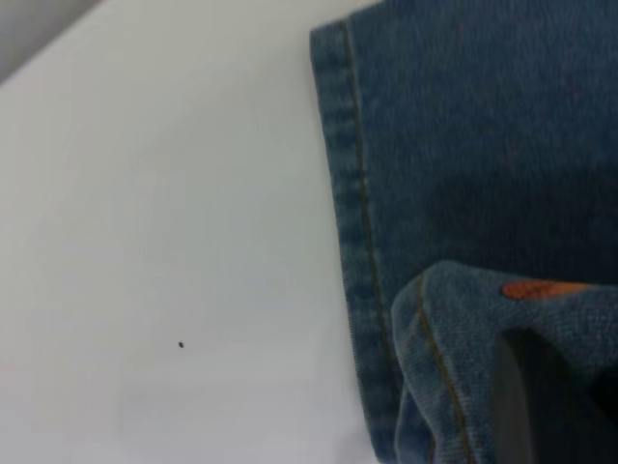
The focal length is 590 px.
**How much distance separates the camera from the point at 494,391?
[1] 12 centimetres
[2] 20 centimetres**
[1] 12 centimetres

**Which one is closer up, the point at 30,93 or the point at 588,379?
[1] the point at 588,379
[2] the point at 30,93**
[1] the point at 588,379

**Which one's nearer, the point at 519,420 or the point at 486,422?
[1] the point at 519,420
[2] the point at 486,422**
[1] the point at 519,420

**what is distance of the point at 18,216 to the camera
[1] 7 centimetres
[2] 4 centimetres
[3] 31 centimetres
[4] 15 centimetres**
[3] 31 centimetres

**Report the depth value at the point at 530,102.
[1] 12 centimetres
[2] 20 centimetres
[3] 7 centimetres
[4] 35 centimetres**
[2] 20 centimetres

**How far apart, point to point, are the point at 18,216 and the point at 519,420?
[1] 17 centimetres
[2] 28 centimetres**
[2] 28 centimetres

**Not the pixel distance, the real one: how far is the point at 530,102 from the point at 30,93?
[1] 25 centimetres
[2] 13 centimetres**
[1] 25 centimetres

